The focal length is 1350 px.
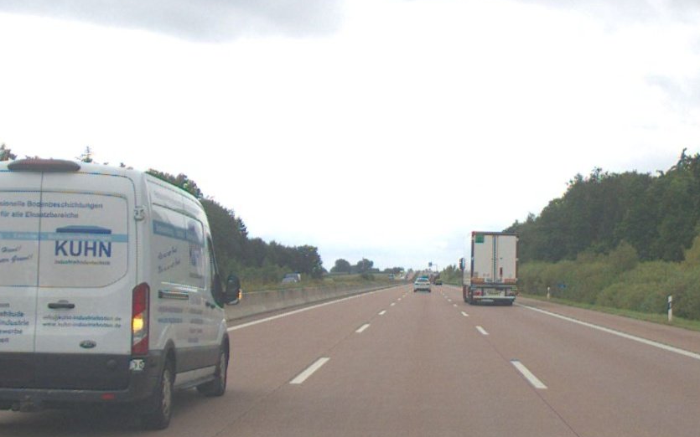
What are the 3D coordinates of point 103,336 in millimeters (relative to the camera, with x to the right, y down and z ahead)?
(-1916, 882, 10738)

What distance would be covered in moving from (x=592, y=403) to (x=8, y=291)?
8.68m

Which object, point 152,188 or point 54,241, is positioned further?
point 152,188

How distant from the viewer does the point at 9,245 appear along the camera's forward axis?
10.3 metres

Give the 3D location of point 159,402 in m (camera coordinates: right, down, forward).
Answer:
(-1.83, 1.70, 13.23)

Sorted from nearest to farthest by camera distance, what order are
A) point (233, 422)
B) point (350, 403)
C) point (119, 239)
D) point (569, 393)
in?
point (119, 239), point (233, 422), point (350, 403), point (569, 393)

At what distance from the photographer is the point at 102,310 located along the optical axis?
10.7 m

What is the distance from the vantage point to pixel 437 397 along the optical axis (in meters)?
17.3

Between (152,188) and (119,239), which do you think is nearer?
(119,239)

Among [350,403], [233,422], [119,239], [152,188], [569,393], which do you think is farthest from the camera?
[569,393]

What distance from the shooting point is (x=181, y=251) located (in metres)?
14.3

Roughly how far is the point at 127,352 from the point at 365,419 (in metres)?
3.92

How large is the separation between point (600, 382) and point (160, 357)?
901 cm

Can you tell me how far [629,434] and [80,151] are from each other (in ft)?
20.1

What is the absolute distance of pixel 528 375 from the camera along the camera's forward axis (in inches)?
839

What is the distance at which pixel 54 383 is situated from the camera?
33.6 feet

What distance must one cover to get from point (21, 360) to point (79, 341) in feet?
1.42

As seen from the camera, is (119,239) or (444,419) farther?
(444,419)

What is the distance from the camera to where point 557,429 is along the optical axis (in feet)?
45.1

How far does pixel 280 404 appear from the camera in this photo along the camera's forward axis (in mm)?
16292

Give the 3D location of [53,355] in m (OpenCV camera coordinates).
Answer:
(-2.20, 0.98, 10.24)

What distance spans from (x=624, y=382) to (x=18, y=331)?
1209 cm

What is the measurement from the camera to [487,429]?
1373cm
